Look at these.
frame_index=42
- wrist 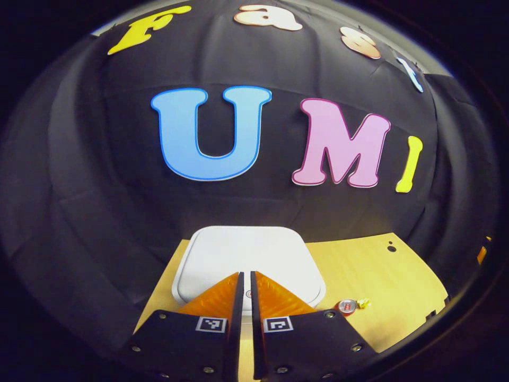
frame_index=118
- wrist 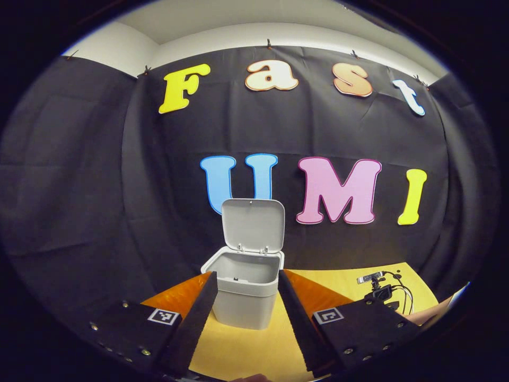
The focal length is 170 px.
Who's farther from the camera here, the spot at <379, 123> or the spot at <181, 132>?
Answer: the spot at <181, 132>
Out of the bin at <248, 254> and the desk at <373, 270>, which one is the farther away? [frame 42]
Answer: the desk
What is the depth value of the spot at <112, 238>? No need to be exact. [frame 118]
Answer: 58 centimetres
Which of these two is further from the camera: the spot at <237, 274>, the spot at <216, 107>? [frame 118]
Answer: the spot at <216, 107>
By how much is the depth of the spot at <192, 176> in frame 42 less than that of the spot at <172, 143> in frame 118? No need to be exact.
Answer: 26 centimetres
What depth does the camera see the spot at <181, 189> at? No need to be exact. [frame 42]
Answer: 51 centimetres
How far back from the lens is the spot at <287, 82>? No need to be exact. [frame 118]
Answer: 61 centimetres
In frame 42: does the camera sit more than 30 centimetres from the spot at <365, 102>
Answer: yes
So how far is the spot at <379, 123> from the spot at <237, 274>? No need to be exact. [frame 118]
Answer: 94 centimetres
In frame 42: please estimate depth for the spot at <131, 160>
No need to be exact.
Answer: 44 centimetres
